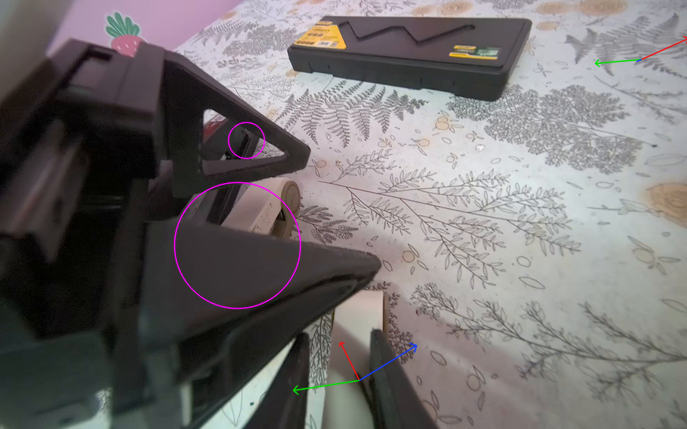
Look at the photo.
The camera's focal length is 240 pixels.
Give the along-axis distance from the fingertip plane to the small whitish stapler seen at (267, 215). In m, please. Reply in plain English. Approx. 0.08 m.
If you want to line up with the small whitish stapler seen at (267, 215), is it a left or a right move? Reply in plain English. Left, as far as I can tell.
